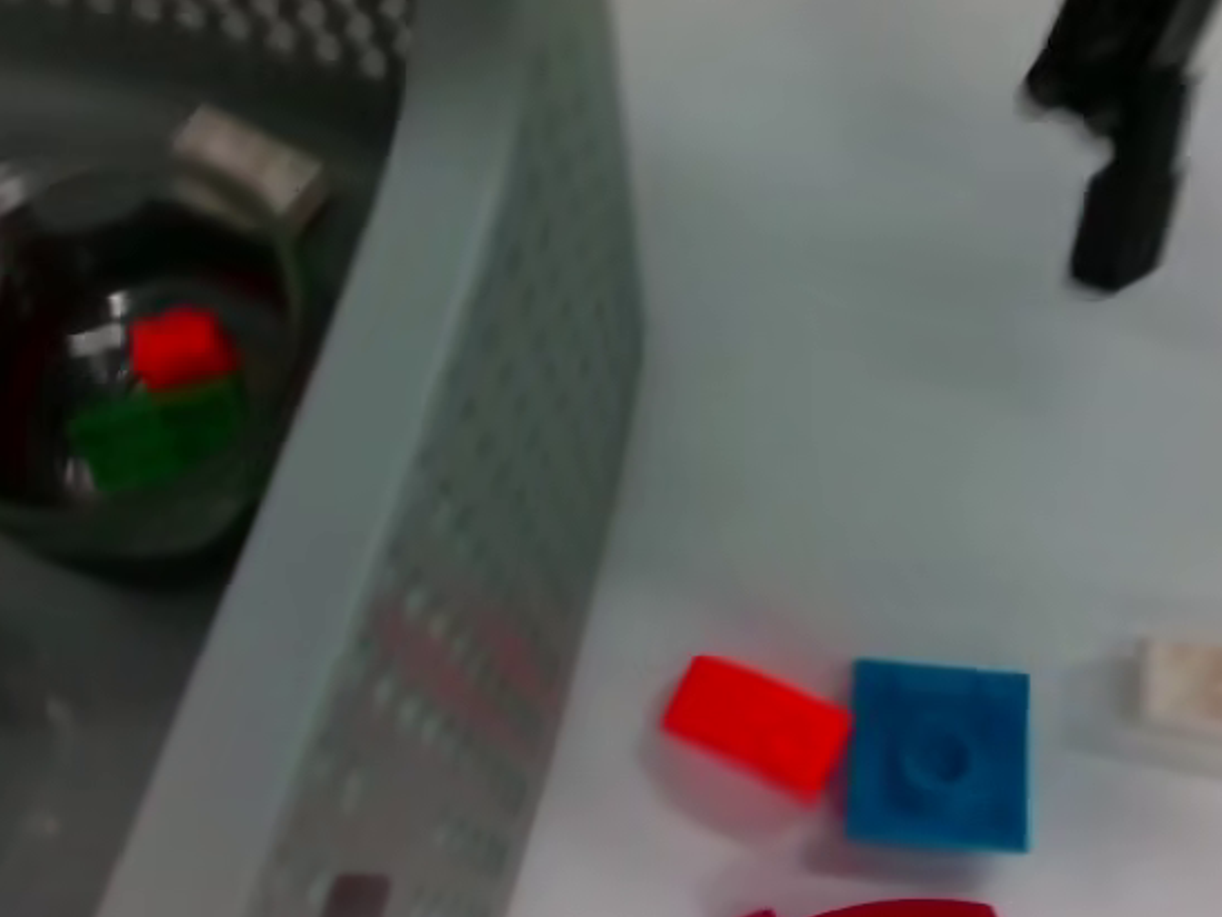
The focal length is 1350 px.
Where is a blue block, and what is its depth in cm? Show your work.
Pixel: (942, 732)
Opposite edges: (937, 846), (943, 668)
Size in pixels = √((943 − 937)² + (846 − 668)²) = 178 px
Actual size ≈ 3.2 cm
Depth = focal length × actual size / size in pixels = 1350 × 3.2 / 178 = 24.3 cm
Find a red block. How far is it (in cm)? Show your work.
Pixel: (728, 710)
Opposite edges: (682, 684), (838, 761)
Size in pixels = √((838 − 682)² + (761 − 684)²) = 174 px
Actual size ≈ 3.2 cm
Depth = focal length × actual size / size in pixels = 1350 × 3.2 / 174 = 24.8 cm
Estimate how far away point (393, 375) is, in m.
0.114
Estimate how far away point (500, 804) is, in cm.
20.8
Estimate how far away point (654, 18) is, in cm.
31.8
